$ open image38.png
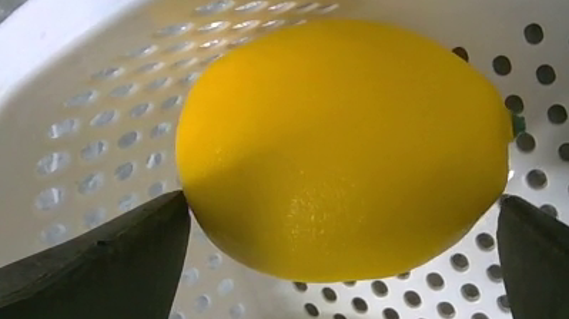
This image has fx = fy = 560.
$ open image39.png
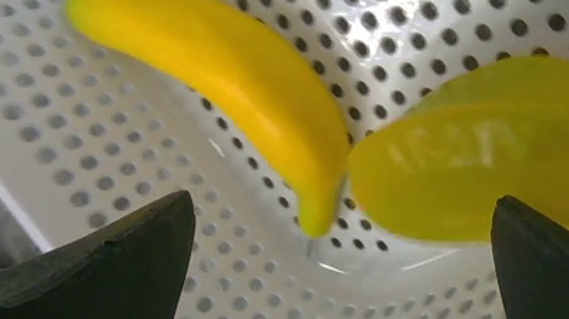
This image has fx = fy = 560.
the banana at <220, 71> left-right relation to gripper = left
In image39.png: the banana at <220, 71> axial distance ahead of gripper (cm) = 7.0
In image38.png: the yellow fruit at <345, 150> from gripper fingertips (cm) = 2.4
